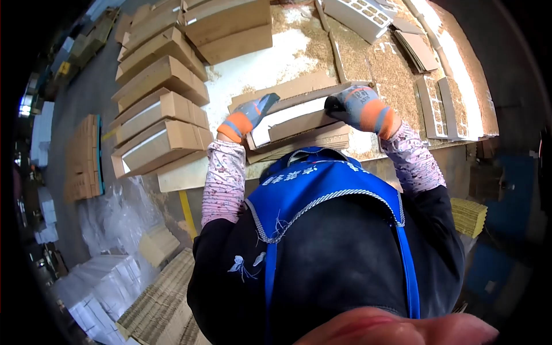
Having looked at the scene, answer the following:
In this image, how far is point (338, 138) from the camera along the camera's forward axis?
587 millimetres

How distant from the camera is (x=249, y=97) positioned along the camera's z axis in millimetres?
561

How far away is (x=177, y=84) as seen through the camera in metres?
0.406

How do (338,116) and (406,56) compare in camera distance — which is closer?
(338,116)

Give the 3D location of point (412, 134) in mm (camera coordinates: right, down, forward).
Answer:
(222, -62, 240)

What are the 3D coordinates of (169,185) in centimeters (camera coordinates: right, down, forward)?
(-52.8, 7.2, 68.9)

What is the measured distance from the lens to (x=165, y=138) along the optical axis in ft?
1.287

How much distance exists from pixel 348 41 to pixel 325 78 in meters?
0.266

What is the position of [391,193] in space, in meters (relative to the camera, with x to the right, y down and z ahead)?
(0.185, 0.040, 0.262)

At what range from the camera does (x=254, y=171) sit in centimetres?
69.1

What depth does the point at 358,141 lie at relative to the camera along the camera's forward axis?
67.3 centimetres

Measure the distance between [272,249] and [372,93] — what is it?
0.981 feet

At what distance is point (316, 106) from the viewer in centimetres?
45.4

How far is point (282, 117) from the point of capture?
0.454 meters

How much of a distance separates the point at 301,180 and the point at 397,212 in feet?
0.532

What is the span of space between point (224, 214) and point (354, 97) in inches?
13.26

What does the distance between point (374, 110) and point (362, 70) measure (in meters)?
0.493

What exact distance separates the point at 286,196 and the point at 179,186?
2.070ft

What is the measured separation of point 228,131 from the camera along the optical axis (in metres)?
0.325
